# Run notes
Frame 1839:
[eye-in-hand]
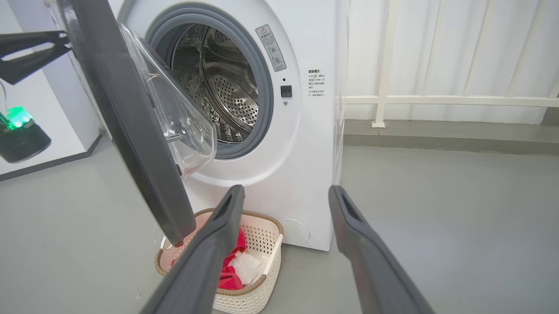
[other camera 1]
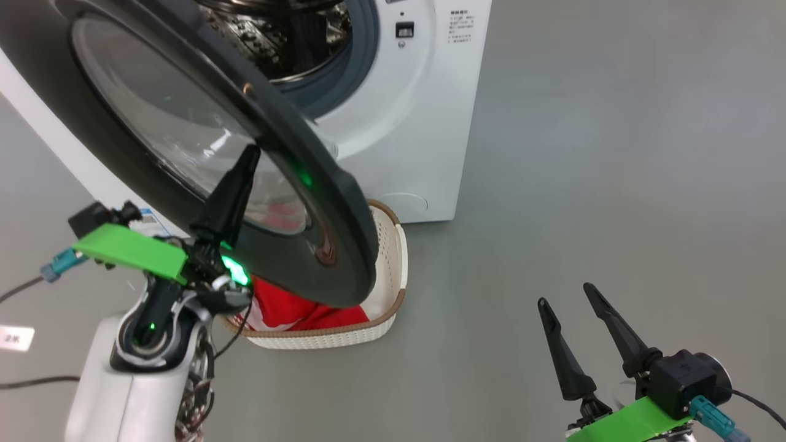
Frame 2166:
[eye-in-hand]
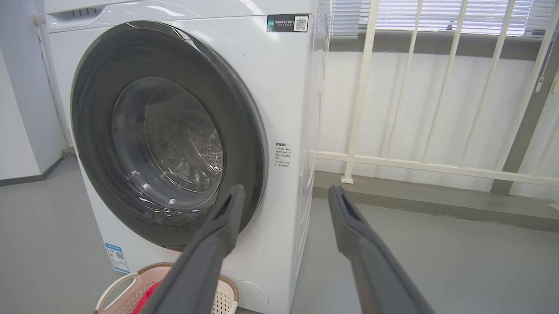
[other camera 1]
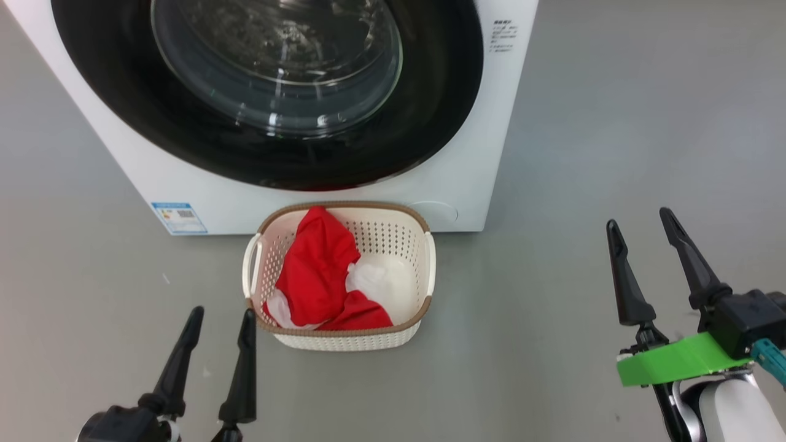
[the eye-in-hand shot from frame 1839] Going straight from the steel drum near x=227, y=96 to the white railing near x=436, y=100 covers 97.0 centimeters.
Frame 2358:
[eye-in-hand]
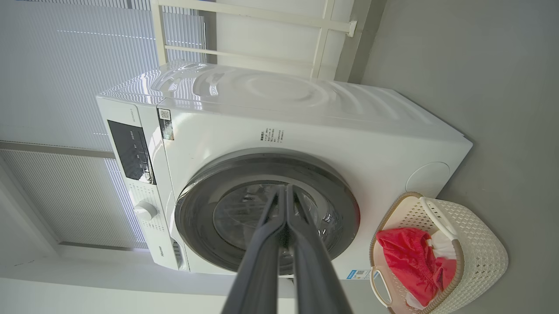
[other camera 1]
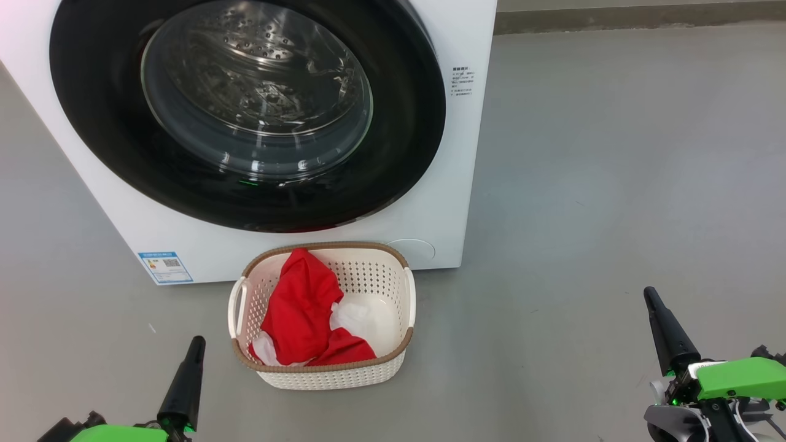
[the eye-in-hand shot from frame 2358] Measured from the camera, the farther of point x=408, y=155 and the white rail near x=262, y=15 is the white rail near x=262, y=15.
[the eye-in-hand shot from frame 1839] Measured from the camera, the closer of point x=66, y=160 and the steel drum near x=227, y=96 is the steel drum near x=227, y=96.
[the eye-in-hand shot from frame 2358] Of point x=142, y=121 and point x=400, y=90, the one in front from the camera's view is point x=142, y=121.
